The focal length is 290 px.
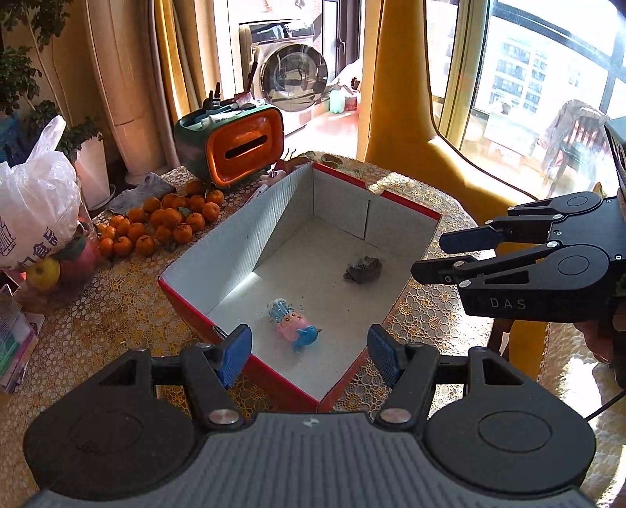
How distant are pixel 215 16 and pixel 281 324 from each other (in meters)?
1.478

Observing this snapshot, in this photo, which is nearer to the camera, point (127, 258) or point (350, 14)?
point (127, 258)

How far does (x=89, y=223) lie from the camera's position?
426 mm

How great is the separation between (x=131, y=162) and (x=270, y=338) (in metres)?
1.594

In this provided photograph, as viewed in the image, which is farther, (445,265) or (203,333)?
(203,333)

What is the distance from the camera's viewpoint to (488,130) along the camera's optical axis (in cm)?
176.8

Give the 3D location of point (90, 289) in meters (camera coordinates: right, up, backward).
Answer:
(-0.378, -0.051, -0.401)

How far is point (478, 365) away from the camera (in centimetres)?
7.6

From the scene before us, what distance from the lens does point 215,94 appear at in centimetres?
51.7

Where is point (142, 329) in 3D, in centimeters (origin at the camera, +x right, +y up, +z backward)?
(-23.5, -9.8, -35.6)

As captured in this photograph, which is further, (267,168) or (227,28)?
(227,28)

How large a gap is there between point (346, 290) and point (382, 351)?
0.290 meters

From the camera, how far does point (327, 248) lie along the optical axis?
452mm

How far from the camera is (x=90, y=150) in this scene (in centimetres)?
112.6

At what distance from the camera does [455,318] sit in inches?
14.42

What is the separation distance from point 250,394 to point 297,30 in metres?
2.070

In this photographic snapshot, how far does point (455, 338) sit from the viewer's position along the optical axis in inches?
13.61
